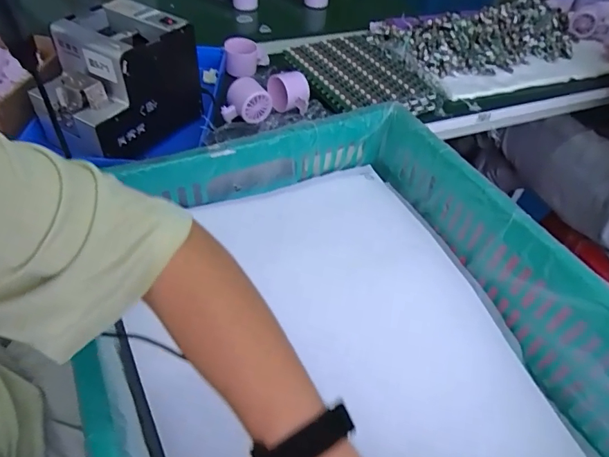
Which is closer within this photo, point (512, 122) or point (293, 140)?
point (293, 140)

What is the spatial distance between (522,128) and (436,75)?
0.866ft

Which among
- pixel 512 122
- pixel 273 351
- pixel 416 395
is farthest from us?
pixel 512 122

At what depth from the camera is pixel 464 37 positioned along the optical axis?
2.789ft

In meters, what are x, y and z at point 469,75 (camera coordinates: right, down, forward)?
(0.303, -0.280, 0.813)

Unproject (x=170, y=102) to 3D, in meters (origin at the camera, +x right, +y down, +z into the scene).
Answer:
(-0.181, -0.171, 0.600)

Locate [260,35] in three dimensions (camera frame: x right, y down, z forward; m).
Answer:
(-0.092, -0.401, 0.923)

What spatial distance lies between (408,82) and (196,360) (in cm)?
59.9

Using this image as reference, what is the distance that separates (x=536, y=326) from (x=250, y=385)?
390 mm

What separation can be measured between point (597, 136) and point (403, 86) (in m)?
0.485

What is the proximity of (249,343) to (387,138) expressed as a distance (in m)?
0.430

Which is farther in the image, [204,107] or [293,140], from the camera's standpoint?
[204,107]

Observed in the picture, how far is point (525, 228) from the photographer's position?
0.487m

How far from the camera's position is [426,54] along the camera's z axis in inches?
31.87

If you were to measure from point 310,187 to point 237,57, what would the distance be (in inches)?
11.24

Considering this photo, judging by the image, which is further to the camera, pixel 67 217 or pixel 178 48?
pixel 178 48

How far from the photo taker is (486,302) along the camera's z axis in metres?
0.560

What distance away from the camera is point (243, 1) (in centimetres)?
96.0

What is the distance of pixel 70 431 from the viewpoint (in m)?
0.500

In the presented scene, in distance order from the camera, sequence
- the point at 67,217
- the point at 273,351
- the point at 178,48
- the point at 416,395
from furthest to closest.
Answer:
the point at 178,48, the point at 416,395, the point at 273,351, the point at 67,217

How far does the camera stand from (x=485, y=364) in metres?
0.516

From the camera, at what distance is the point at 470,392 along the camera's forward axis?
0.506 metres

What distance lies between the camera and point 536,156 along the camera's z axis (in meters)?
0.948
